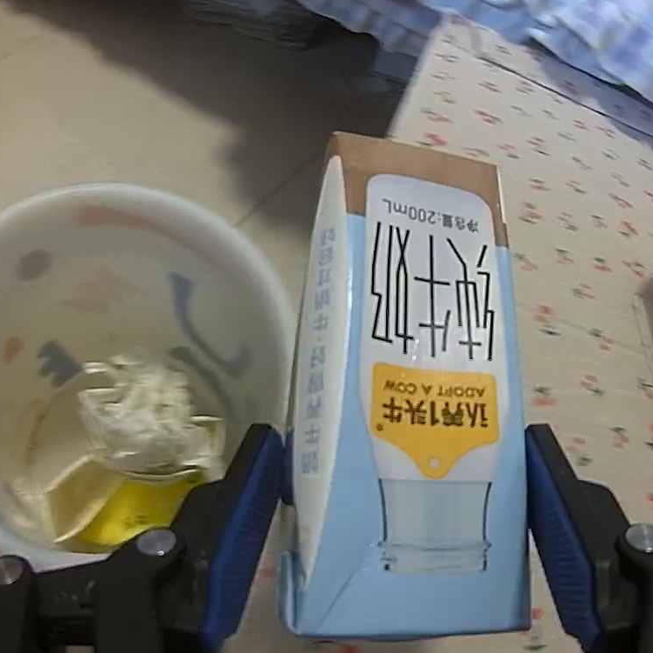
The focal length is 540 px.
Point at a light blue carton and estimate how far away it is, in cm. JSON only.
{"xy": [408, 441], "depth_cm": 10.1}
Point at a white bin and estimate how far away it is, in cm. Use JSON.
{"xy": [89, 272], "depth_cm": 27.1}
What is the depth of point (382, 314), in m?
0.111
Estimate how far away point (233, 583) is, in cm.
7.5
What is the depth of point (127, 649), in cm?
5.1
